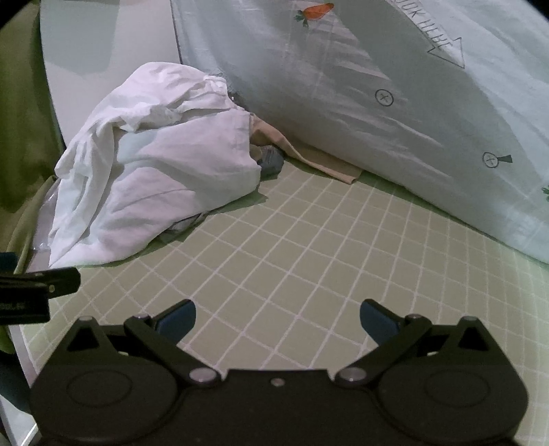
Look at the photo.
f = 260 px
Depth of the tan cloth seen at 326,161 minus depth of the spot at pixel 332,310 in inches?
approx. 9.0 in
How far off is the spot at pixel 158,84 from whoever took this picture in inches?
approx. 13.2 in
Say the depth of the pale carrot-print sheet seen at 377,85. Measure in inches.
approx. 12.4 in
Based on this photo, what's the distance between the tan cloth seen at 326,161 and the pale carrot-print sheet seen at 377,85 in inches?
approx. 7.9 in
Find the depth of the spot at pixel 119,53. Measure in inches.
approx. 16.4 in
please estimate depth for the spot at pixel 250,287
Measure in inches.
approx. 11.3 in
